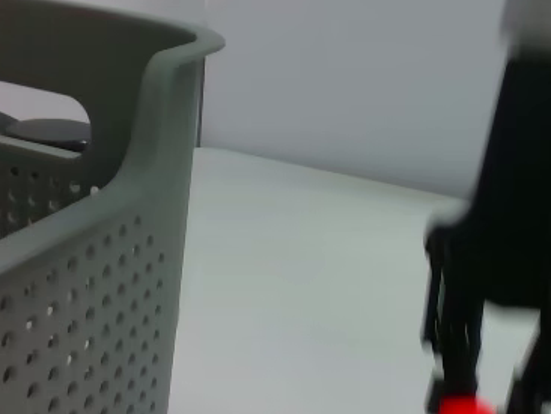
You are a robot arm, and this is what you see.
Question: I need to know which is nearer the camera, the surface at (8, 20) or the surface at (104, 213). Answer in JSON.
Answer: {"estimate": "surface at (104, 213)"}

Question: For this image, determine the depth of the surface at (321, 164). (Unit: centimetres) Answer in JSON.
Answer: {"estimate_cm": 89.7}

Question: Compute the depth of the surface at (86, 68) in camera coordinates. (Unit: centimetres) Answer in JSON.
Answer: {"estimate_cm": 38.3}

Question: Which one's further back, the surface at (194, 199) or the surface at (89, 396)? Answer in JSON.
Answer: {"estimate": "surface at (194, 199)"}

